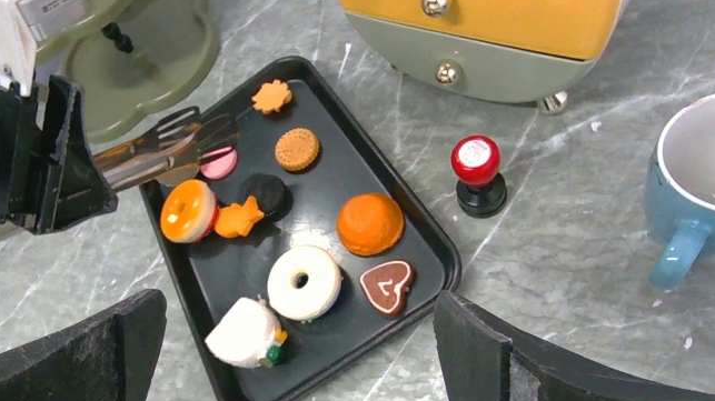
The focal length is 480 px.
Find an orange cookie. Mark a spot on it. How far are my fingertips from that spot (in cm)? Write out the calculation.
Where the fingertips would meet: pixel (298, 304), depth ~ 14.9 cm
Orange cookie: pixel (296, 146), depth ~ 50.6 cm
Forward = object depth - fingertip depth = 50.6 - 14.9 = 35.7 cm
Right of the fingertips ~ -1.6 cm
Down from the fingertips ~ -12.1 cm
Total distance = sqrt(forward**2 + right**2 + down**2) = sqrt(35.7**2 + (-1.6)**2 + (-12.1)**2) = 37.7 cm
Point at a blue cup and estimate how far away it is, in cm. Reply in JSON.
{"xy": [712, 181], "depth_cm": 32.7}
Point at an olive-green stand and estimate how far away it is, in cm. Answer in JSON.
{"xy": [136, 83], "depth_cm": 65.2}
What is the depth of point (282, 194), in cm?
48.5
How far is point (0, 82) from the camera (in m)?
0.279
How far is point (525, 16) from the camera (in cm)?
32.5
